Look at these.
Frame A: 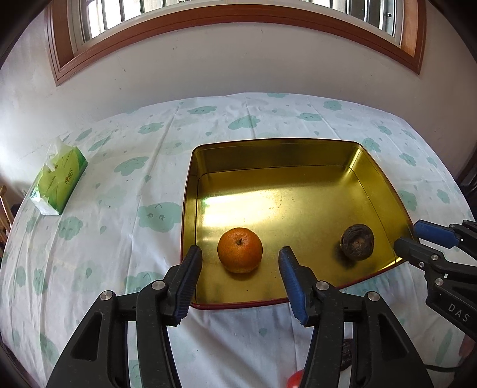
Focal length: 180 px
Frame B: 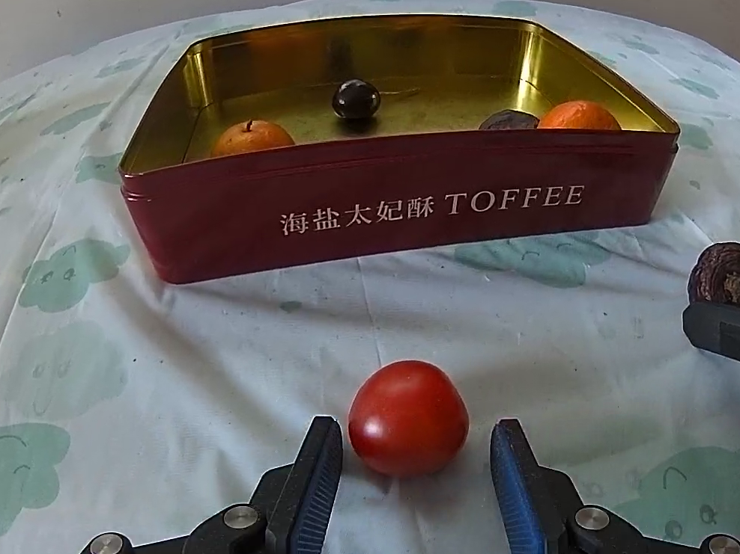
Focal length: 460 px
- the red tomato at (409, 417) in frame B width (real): 0.030 m
